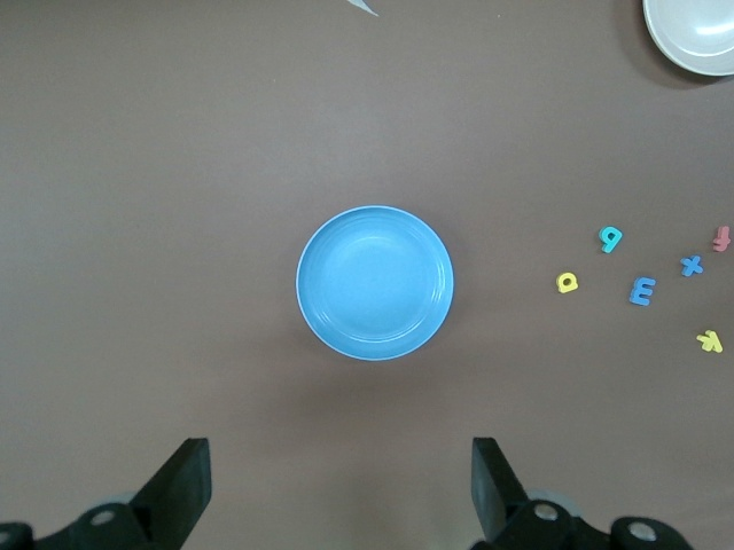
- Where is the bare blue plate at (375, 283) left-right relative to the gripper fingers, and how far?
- right: 0.6 in
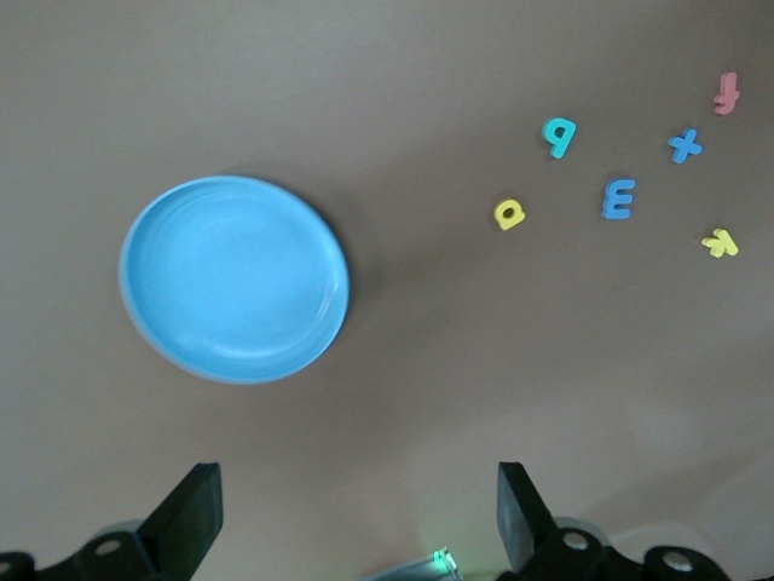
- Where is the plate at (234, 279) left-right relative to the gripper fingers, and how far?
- left: 5.3 in
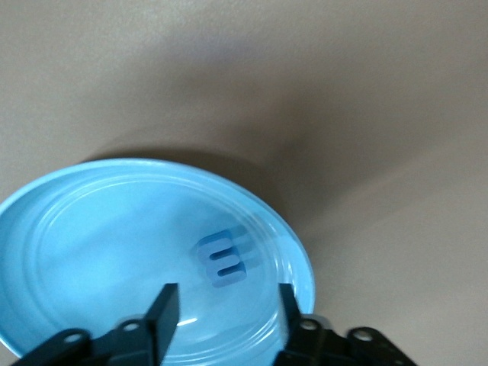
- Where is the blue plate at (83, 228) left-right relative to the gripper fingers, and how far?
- left: 3.3 in
